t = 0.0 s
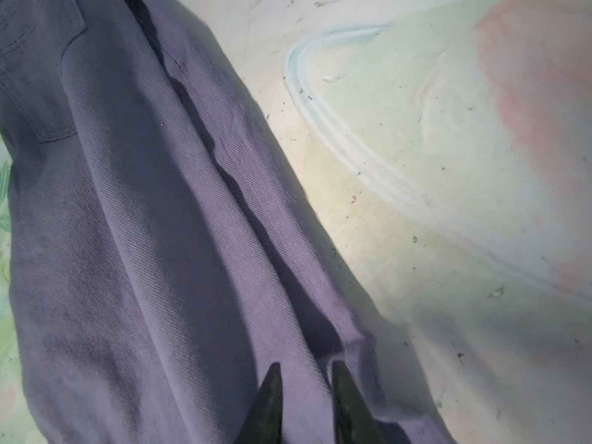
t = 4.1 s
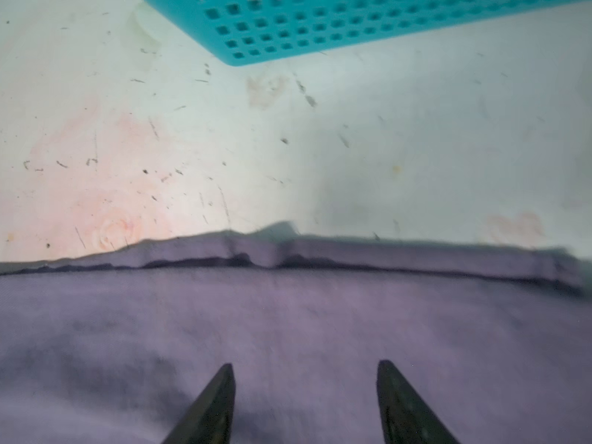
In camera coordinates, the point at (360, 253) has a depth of 17.3 centimetres.
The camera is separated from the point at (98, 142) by 20.0 centimetres.
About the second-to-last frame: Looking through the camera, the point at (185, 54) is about 20.3 centimetres away.
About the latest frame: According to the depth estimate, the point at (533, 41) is 16.9 centimetres from the camera.
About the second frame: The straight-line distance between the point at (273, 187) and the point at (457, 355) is 16.3 centimetres.
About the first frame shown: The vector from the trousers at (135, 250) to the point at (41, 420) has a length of 14.4 centimetres.
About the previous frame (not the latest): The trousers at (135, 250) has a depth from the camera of 14.1 centimetres.
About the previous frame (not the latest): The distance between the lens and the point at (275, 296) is 14.8 centimetres.
